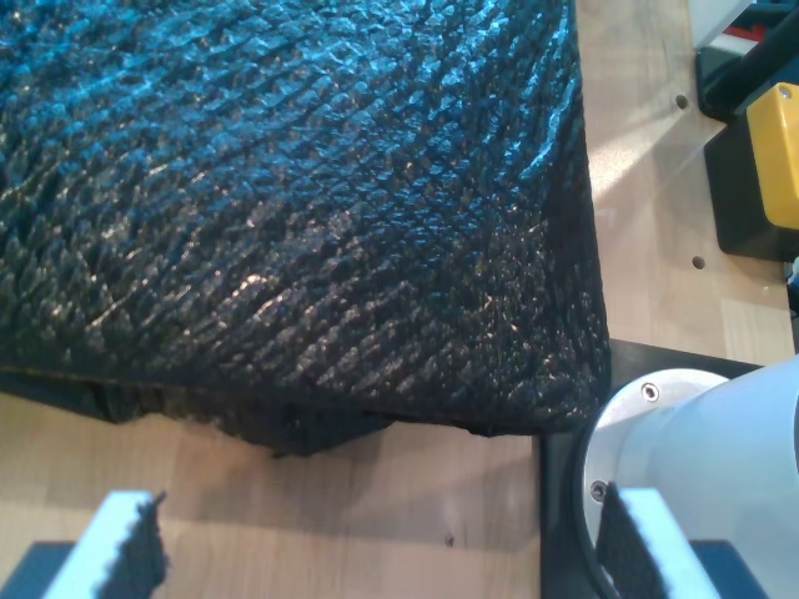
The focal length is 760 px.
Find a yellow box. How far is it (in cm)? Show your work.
Position in the image: (775, 137)
Opposite edges: (772, 87), (772, 224)
Size in the image = 224 - 87 = 137 px
Real size: about 6.6 cm
Depth = focal length * real size / size in the image = 760 * 6.6 / 137 = 36.6 cm
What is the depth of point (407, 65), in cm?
27.3
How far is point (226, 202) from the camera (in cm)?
23.1
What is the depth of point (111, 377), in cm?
21.5
